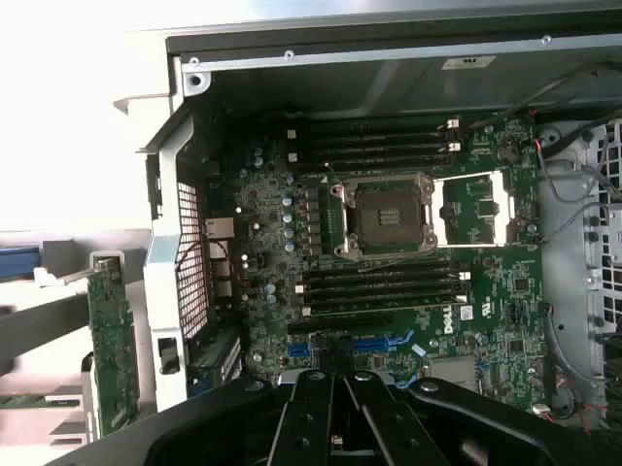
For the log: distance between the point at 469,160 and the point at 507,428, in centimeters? About 31.2cm apart.
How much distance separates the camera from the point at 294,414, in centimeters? The point at 294,414 sits about 8.3cm away.
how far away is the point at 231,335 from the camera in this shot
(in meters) The point at 231,335 sits about 0.317m away.
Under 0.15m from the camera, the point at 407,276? No.
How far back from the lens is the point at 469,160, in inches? Close to 13.8in.
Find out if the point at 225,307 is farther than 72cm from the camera No.
